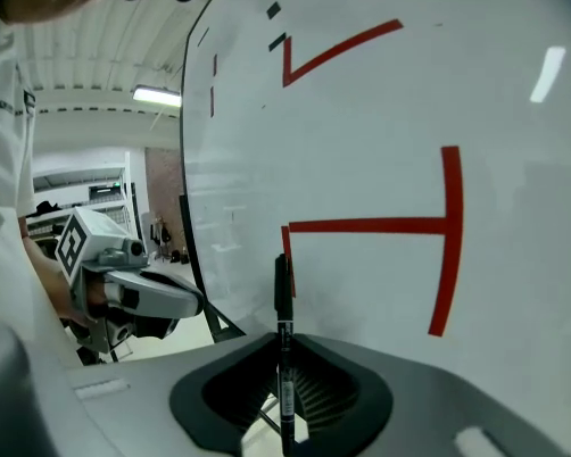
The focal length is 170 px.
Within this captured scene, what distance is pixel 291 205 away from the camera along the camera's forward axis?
0.168 m

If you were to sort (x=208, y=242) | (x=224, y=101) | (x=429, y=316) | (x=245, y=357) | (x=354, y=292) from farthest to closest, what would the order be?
1. (x=208, y=242)
2. (x=224, y=101)
3. (x=354, y=292)
4. (x=429, y=316)
5. (x=245, y=357)

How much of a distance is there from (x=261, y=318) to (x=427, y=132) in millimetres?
290

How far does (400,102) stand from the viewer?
0.282 feet

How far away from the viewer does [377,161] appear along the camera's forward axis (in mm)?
106

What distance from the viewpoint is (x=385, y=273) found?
0.111 m

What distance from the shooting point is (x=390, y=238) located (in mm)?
106

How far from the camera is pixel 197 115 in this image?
318 mm

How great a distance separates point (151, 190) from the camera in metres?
4.451

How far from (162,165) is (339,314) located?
218.69 inches

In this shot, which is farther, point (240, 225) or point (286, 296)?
point (240, 225)

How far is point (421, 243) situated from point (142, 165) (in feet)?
21.015

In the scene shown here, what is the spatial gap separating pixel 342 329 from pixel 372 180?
13.3 cm

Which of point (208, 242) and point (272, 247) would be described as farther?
point (208, 242)

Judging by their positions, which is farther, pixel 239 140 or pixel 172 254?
pixel 172 254

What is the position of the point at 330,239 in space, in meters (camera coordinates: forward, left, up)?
(0.141, -0.038, -0.009)

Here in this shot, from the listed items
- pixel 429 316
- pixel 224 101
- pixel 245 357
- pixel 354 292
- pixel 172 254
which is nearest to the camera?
pixel 245 357

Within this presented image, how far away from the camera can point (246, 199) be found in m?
0.223

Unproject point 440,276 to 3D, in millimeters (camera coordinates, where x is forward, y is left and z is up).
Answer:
(83, -98, -28)

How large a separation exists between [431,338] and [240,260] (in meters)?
0.250

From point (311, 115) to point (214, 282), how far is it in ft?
1.240

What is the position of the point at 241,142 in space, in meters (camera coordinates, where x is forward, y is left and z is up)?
(0.214, 0.057, 0.114)

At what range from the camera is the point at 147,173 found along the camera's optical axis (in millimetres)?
4431
